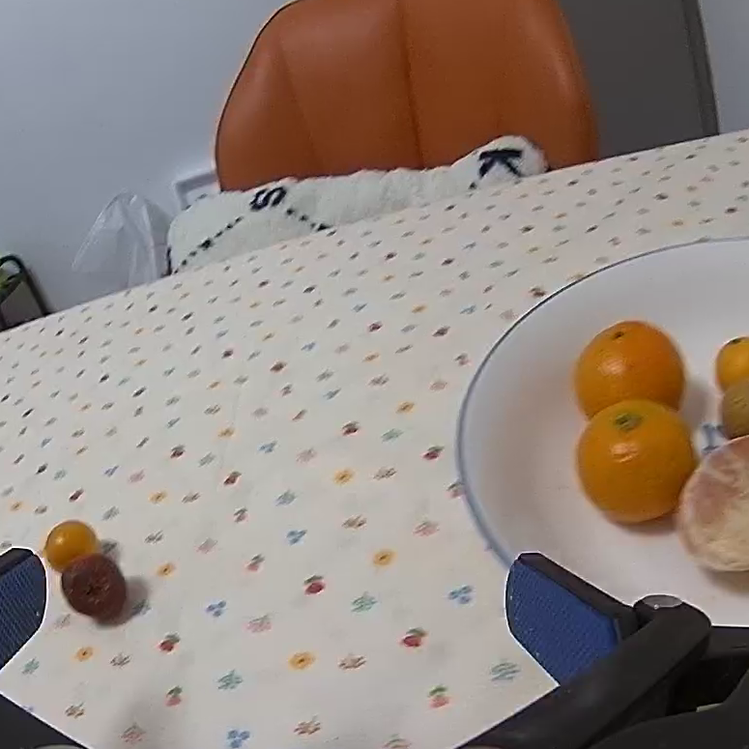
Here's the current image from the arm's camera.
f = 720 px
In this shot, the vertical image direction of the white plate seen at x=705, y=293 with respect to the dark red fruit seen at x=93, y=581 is up.
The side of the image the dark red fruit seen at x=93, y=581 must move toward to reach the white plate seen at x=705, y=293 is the right.
